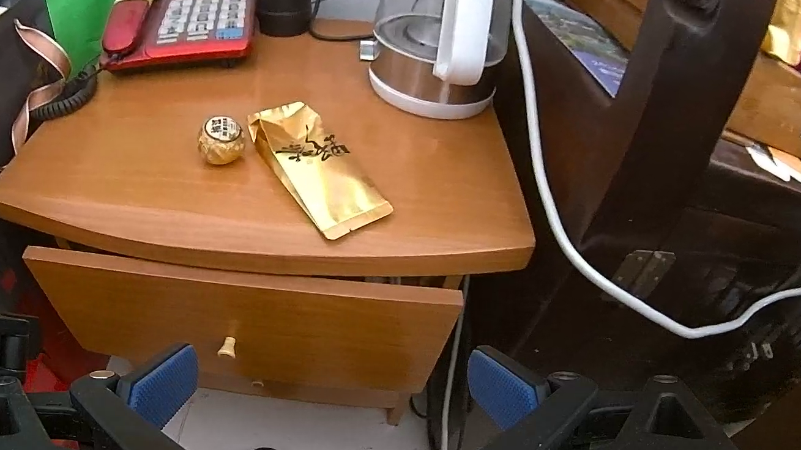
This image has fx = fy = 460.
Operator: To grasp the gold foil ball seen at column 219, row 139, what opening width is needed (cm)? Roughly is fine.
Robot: 4
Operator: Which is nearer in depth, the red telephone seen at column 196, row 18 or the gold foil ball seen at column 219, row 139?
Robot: gold foil ball
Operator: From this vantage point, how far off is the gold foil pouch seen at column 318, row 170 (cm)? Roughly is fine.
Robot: 33
